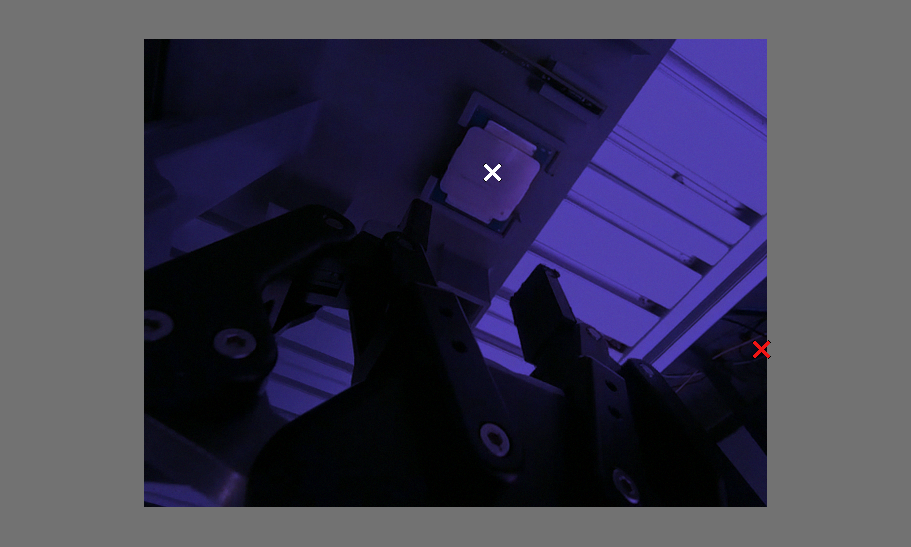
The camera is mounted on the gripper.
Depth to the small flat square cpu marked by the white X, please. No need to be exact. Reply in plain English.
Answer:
The camera is 0.20 m from the small flat square cpu marked by the white X.
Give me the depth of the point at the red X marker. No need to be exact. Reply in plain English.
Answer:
Around 1.30 m.
